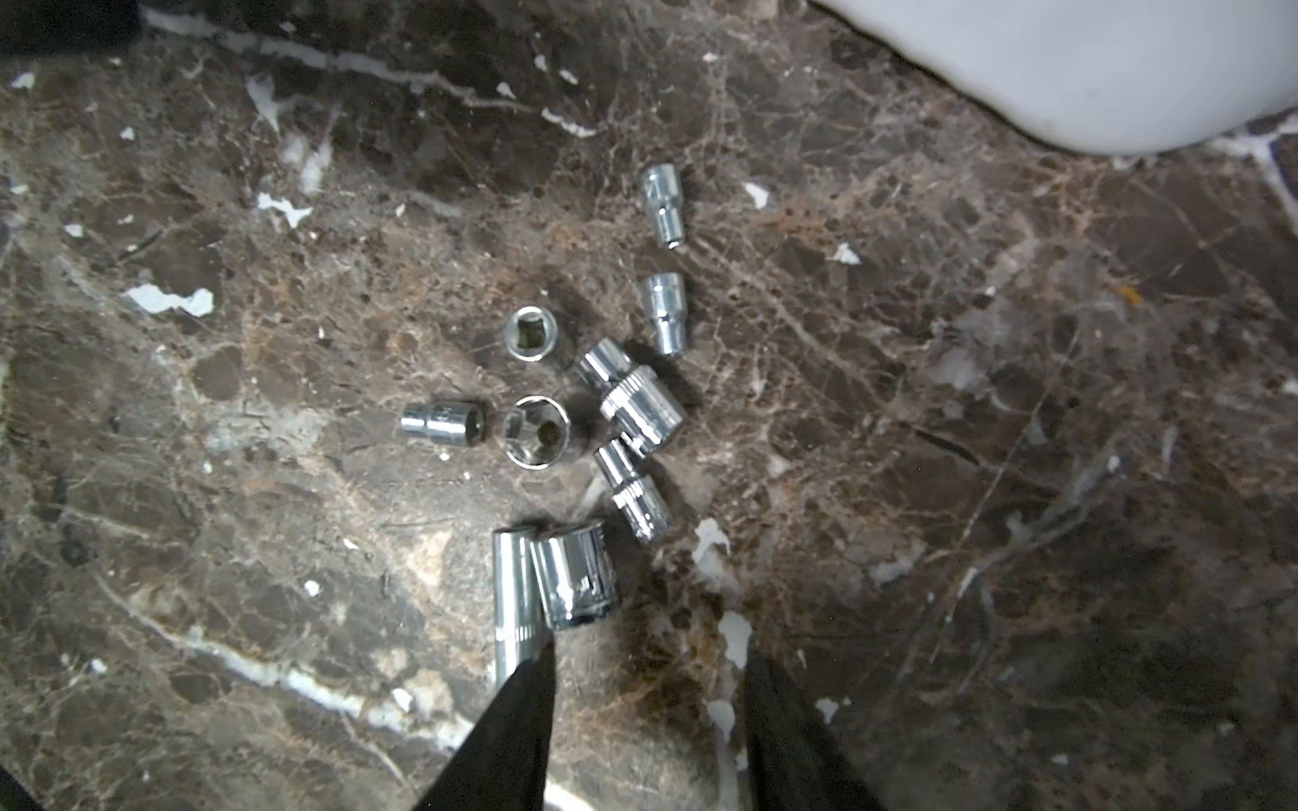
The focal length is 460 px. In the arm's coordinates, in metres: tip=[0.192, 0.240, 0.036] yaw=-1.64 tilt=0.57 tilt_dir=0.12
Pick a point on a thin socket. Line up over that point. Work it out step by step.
Thin socket: pixel (448, 424)
Spot straight below the gripper: (657, 629)
Offset right in the image ~ -0.054 m
Offset up in the image ~ 0.049 m
Image right, in the arm's axes = (cos(yaw), sin(yaw)) = (cos(-1.64), sin(-1.64)) = (-0.069, -0.998)
Image up, in the arm's axes = (-sin(yaw), cos(yaw)) = (0.998, -0.069)
Move = offset right * image right + offset up * image up = -0.054 * (-0.069, -0.998) + 0.049 * (0.998, -0.069) = (0.053, 0.051) m
Target = tip + move = (0.192, 0.240) + (0.053, 0.051) = (0.245, 0.291) m
Distance to move = sqrt(0.053**2 + 0.051**2) = 0.074 m
Lined up already (within 0.02 m)? 0.074 >= 0.02, so no
